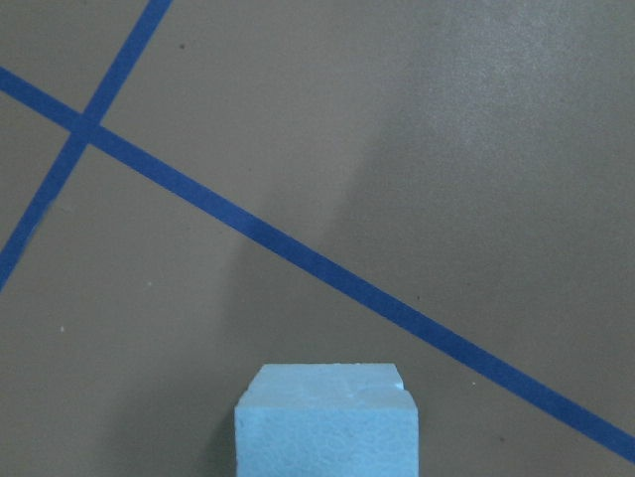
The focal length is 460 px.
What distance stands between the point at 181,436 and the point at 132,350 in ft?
0.146

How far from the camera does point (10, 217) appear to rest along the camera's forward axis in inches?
8.46

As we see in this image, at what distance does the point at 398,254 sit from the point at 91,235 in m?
0.141

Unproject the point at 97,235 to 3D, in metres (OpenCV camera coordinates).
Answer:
(-0.102, -0.001, 0.212)

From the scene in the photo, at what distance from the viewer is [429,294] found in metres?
0.202

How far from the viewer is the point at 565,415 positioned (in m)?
0.196

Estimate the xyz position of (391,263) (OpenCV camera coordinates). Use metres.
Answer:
(0.033, 0.012, 0.203)

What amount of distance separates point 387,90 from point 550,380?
0.145 meters

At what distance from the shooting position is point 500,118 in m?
0.203

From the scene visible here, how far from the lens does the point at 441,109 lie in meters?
0.205

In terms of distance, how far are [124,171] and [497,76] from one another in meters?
0.175

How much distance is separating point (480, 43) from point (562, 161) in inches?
2.51

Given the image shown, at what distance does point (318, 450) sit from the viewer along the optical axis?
0.472 feet

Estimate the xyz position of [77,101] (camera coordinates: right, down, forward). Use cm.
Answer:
(-11.3, -6.4, 21.5)

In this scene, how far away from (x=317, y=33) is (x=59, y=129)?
12.9 cm

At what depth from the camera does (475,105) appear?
204mm

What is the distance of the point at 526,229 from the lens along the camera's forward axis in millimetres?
200

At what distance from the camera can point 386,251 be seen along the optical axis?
204 mm
